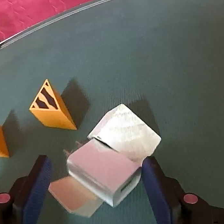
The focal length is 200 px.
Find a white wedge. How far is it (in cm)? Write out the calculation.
Pixel: (126, 134)
Endpoints: (115, 150), (141, 119)
Apparent size = √((141 − 115)² + (150 − 119)²) = 40 px
True size ≈ 2.9 cm
Depth = focal length × true size ÷ apparent size = 200 × 2.9 ÷ 40 = 14.5 cm
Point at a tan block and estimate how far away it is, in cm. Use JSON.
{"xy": [74, 196], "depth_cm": 13.3}
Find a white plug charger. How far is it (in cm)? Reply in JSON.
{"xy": [104, 176], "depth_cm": 11.8}
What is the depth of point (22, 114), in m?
0.23
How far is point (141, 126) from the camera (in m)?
0.14
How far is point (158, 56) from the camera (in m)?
0.20
